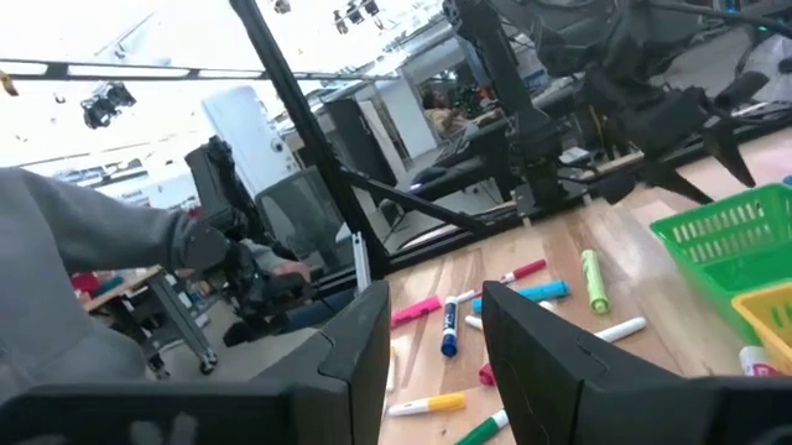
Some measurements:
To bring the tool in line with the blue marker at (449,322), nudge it right.
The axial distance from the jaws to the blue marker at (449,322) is 33.2 centimeters.
